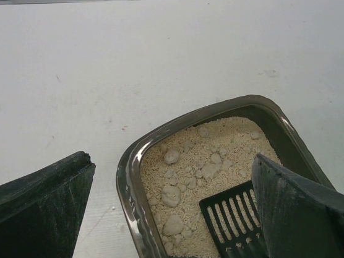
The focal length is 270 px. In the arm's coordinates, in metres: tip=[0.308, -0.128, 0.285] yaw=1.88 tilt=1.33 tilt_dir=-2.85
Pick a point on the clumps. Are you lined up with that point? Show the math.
Clumps: at (171, 195)
Where the gripper would land if lowered vertically: (165, 216)
Gap right in the picture ≈ 0.006 m
Gap up in the picture ≈ 0.028 m
Picture right, in the arm's axes = (cos(yaw), sin(yaw)) = (cos(1.88), sin(1.88)) = (-0.304, 0.953)
Picture up, in the arm's axes = (-sin(yaw), cos(yaw)) = (-0.953, -0.304)
Move = gap right × picture right + gap up × picture up = 0.006 × (-0.304, 0.953) + 0.028 × (-0.953, -0.304) = (-0.029, -0.003) m
New position = tip + move = (0.308, -0.128) + (-0.029, -0.003) = (0.279, -0.131) m
Distance to move = √((-0.029)² + (-0.003)²) = 0.029 m
Lined up (within 0.02 m)? 0.029 ≥ 0.02, so no
